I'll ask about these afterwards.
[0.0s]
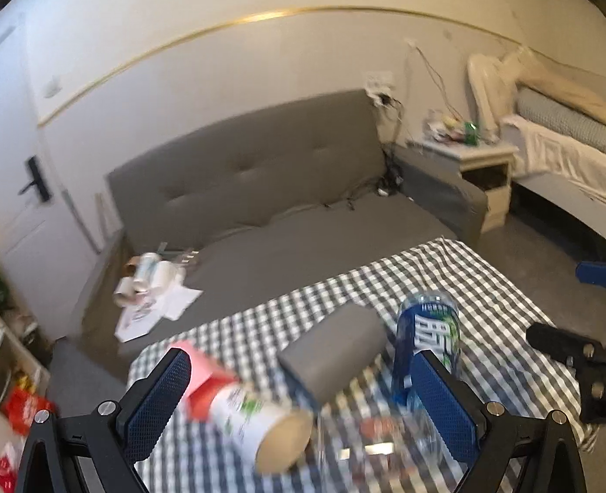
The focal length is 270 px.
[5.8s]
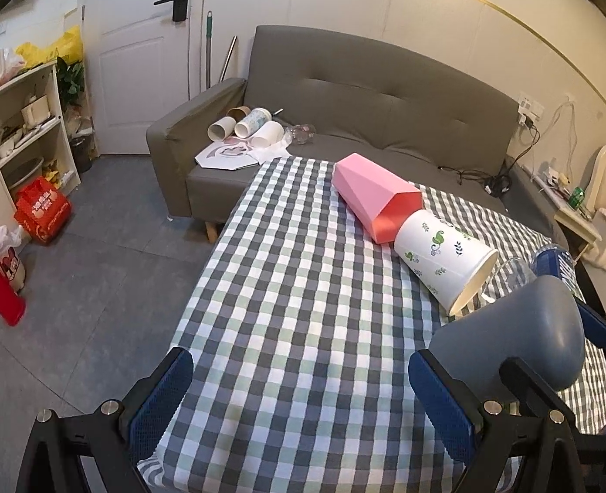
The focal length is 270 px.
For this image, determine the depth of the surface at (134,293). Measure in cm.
73.8 cm
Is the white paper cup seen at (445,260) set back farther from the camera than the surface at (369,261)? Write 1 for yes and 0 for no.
0
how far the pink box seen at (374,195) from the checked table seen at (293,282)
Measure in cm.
10.9 cm
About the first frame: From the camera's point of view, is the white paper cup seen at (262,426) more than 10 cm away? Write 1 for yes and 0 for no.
1
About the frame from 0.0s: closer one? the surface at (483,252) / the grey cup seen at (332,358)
the grey cup seen at (332,358)
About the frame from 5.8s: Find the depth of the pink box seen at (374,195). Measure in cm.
23.9 cm
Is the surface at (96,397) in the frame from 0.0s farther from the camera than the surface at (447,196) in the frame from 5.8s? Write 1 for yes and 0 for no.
1
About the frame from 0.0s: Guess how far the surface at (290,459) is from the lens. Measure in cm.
18.6 cm
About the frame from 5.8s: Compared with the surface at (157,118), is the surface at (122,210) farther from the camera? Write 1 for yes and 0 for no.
0
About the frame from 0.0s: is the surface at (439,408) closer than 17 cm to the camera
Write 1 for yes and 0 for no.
1
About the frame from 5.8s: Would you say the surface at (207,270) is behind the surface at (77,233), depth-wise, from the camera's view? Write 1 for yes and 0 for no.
0
